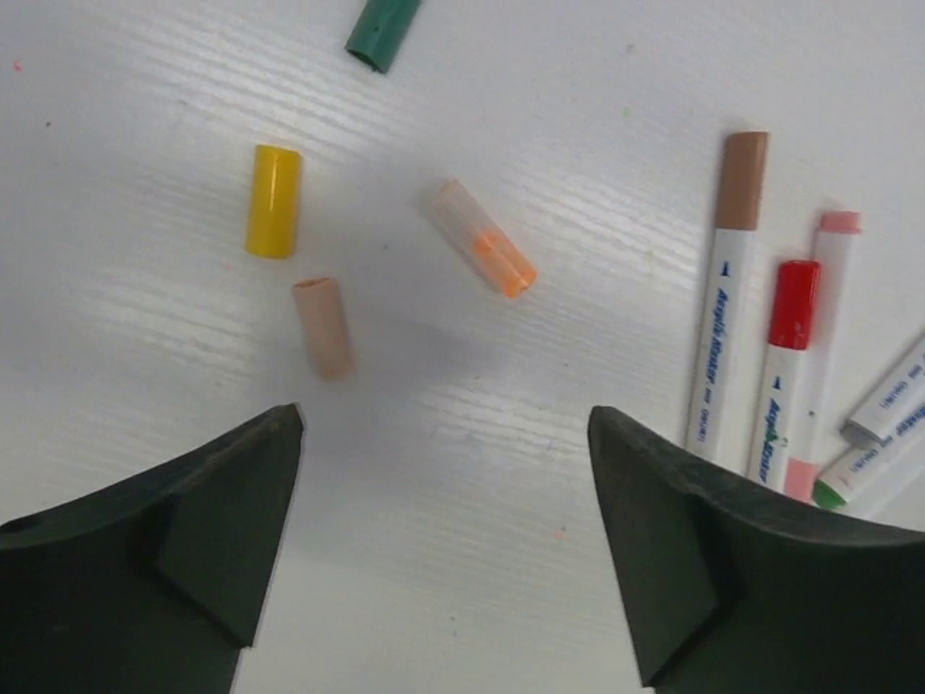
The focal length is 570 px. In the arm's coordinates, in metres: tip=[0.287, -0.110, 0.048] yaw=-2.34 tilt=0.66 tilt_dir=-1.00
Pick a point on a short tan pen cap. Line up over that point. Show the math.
Short tan pen cap: at (315, 297)
Spot straight below the gripper: (427, 375)
Gap right in the image ≈ -0.034 m
Gap up in the image ≈ 0.027 m
Image right, in the arm's axes = (cos(yaw), sin(yaw)) = (cos(-2.34), sin(-2.34)) = (-0.696, -0.718)
Image up, in the arm's axes = (-sin(yaw), cos(yaw)) = (0.718, -0.696)
Move = gap right × image right + gap up × image up = -0.034 × (-0.696, -0.718) + 0.027 × (0.718, -0.696) = (0.043, 0.006) m
Target = tip + move = (0.287, -0.110) + (0.043, 0.006) = (0.330, -0.104) m
Length of the move = √(0.043² + 0.006²) = 0.043 m
Lined up before the move (within 0.02 m)? 0.043 ≥ 0.02, so no
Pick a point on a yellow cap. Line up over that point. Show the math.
Yellow cap: at (278, 166)
Spot straight below the gripper: (427, 375)
Gap right in the image ≈ -0.041 m
Gap up in the image ≈ 0.065 m
Image right, in the arm's axes = (cos(yaw), sin(yaw)) = (cos(-2.34), sin(-2.34)) = (-0.696, -0.718)
Image up, in the arm's axes = (-sin(yaw), cos(yaw)) = (0.718, -0.696)
Move = gap right × image right + gap up × image up = -0.041 × (-0.696, -0.718) + 0.065 × (0.718, -0.696) = (0.075, -0.016) m
Target = tip + move = (0.287, -0.110) + (0.075, -0.016) = (0.362, -0.126) m
Length of the move = √(0.075² + (-0.016)²) = 0.077 m
Lined up before the move (within 0.02 m)? 0.077 ≥ 0.02, so no
